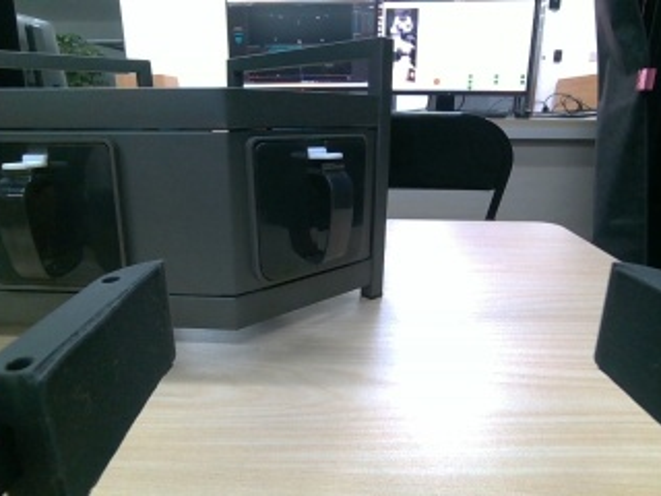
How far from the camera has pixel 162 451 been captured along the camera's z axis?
0.141m

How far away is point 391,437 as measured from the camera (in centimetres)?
14.6

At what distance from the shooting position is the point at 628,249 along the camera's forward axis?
121.5 cm

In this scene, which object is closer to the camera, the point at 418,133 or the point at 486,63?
the point at 418,133

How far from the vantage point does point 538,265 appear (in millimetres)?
324

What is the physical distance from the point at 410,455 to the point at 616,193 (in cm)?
133.3

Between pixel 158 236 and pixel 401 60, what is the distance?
5.875 ft

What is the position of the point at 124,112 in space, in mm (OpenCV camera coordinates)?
(-81, -54, 180)

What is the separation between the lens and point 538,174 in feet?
4.876

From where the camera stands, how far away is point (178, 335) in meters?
0.226

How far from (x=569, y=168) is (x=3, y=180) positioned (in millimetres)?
1603

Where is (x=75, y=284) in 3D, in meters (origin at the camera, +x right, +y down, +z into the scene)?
(-0.112, 0.016, 0.200)

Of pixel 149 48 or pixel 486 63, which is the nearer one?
pixel 486 63

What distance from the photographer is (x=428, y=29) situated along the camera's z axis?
173.3cm

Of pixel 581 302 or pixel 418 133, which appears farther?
pixel 418 133

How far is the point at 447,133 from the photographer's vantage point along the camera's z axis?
37.21 inches

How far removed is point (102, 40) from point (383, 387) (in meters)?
4.957

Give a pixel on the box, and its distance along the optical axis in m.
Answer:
(143, 207), 0.188 m
